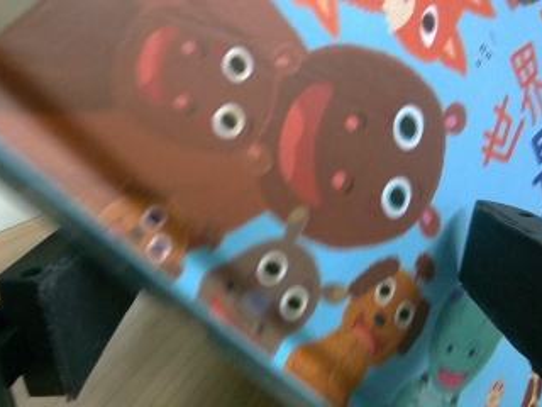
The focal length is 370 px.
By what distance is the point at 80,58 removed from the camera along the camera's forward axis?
0.067 meters

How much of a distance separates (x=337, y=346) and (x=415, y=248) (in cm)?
3.4

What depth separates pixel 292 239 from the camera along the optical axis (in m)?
0.087

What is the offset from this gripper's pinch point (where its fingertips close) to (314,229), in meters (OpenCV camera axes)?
(0.002, -0.001, -0.025)

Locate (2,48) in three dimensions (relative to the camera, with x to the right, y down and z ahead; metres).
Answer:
(-0.048, -0.028, 0.064)

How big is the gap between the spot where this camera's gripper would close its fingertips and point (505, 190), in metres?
0.066

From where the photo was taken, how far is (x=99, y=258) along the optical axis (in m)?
0.071

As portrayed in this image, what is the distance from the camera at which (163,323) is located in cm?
17.3

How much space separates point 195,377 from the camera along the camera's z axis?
16.2cm

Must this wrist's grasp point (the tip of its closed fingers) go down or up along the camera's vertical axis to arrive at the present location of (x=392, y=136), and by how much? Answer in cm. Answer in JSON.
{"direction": "up", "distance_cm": 2.5}

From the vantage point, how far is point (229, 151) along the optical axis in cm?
8.0

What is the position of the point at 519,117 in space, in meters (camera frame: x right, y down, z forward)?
(0.077, -0.027, 0.115)

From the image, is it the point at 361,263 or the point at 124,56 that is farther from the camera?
the point at 361,263

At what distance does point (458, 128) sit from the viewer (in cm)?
10.4

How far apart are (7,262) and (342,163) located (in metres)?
0.174

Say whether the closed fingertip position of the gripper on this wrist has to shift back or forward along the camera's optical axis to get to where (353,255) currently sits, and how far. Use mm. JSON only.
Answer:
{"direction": "back", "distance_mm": 20}

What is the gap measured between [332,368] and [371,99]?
69 mm

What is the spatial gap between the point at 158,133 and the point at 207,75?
1.6cm

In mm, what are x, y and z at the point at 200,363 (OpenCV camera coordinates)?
(-32, 73, 167)

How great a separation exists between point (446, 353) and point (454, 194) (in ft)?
0.157

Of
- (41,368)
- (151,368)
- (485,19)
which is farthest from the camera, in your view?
(151,368)

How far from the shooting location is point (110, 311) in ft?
0.254

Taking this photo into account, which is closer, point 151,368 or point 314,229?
point 314,229

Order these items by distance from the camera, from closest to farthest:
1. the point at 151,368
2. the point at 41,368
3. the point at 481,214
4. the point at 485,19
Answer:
the point at 41,368 < the point at 481,214 < the point at 485,19 < the point at 151,368

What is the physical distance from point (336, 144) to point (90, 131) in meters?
0.054

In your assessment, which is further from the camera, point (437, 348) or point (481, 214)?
point (437, 348)

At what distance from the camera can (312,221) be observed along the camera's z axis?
3.49 inches
